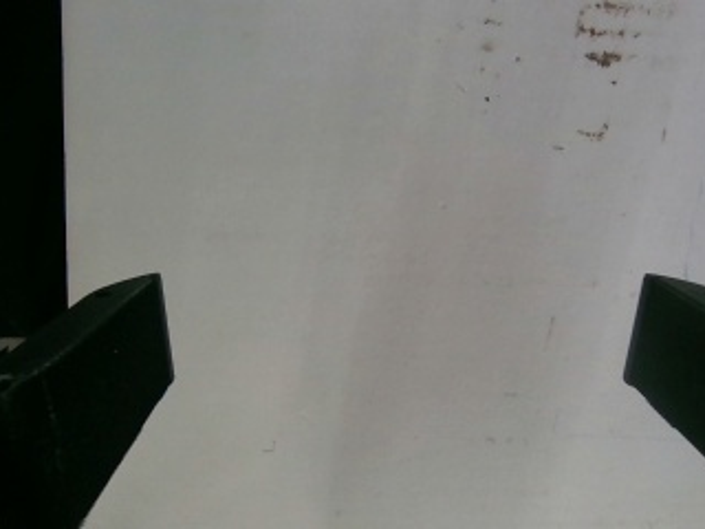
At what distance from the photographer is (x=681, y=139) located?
22.6 cm

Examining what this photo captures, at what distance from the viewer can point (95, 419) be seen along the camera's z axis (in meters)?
0.07

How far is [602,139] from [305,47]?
0.14 meters

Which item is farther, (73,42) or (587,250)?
(587,250)

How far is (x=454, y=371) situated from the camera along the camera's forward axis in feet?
0.80

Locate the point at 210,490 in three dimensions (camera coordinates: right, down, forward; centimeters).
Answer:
(-7.5, 11.9, 25.0)

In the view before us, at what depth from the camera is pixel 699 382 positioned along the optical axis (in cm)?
7.9

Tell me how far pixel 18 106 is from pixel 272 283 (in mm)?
138

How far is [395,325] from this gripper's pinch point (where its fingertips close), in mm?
128

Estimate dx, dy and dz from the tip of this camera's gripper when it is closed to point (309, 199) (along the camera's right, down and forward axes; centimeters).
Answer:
(-2.9, -3.7, 11.0)

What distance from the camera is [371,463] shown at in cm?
25.3

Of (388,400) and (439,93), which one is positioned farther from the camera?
(388,400)

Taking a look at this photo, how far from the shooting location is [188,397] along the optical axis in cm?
23.9

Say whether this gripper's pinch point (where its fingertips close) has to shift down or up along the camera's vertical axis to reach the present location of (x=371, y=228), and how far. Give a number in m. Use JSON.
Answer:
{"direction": "up", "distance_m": 0.024}

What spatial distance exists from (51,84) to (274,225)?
11.5cm

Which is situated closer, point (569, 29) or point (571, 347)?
point (569, 29)

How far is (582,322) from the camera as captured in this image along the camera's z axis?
0.24 m

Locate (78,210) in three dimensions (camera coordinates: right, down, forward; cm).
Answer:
(-12.5, -2.5, 21.7)

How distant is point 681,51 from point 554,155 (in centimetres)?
7.3

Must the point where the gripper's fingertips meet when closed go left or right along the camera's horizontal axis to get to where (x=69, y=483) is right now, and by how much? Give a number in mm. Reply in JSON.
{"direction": "left", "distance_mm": 48}

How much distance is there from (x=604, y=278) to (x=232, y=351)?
0.19m

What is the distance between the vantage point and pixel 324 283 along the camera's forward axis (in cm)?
23.1

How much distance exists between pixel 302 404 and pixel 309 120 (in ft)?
0.46

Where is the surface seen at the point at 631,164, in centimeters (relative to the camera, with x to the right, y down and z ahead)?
(13.3, -4.8, 22.8)

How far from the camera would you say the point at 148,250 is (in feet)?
0.73
